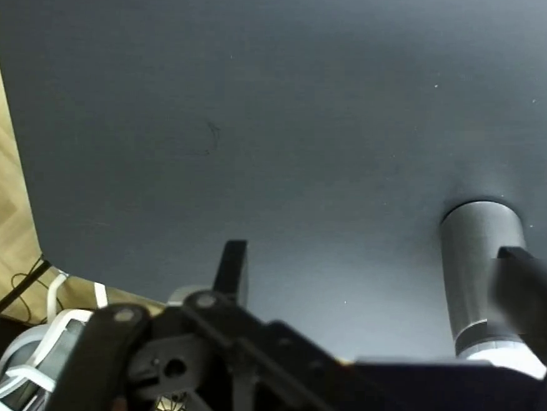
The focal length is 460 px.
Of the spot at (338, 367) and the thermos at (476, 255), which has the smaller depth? spot at (338, 367)
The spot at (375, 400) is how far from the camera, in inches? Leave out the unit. 3
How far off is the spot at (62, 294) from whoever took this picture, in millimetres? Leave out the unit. 2083
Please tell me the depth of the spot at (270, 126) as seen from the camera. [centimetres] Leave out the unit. 58
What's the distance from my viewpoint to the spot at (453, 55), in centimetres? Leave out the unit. 48
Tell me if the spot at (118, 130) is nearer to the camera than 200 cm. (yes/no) yes
